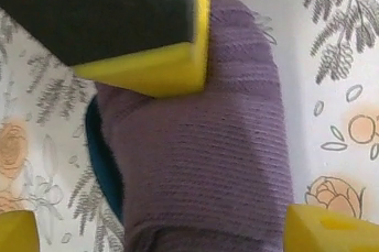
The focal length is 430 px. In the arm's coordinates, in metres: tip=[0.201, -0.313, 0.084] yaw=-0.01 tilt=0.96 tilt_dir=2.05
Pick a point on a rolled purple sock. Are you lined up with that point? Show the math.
Rolled purple sock: at (206, 160)
Going straight down, the gripper lands at: (184, 229)
Error right in the picture ≈ 0.004 m
Error up in the picture ≈ 0.016 m
Picture right, in the arm's axes = (cos(yaw), sin(yaw)) = (cos(-0.01), sin(-0.01)) = (1.000, -0.010)
Picture up, in the arm's axes = (-sin(yaw), cos(yaw)) = (0.010, 1.000)
Move = error right · picture right + error up · picture up = 0.004 · (1.000, -0.010) + 0.016 · (0.010, 1.000) = (0.004, 0.016) m
Target = tip + move = (0.201, -0.313) + (0.004, 0.016) = (0.205, -0.297) m
Length of the move = √(0.004² + 0.016²) = 0.016 m
Lined up (within 0.02 m)? 0.016 < 0.02, so yes
